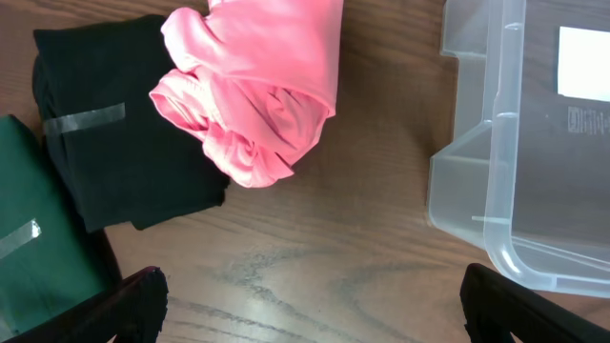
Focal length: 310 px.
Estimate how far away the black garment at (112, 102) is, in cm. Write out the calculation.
True size ≈ 17.3 cm
Endpoints: (83, 27), (160, 221)
Size in the image = √((160 − 83)² + (221 − 27)²) = 209 px
Distance from the camera = focal length × true size ÷ size in the image = 310 × 17.3 ÷ 209 = 25.7 cm
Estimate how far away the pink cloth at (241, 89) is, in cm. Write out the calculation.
True size ≈ 14.4 cm
Endpoints: (159, 84), (336, 96)
Size in the image = √((336 − 159)² + (96 − 84)²) = 177 px
Distance from the camera = focal length × true size ÷ size in the image = 310 × 14.4 ÷ 177 = 25.2 cm
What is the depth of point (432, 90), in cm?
30.3
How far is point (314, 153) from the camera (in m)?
0.294
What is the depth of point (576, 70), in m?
0.302
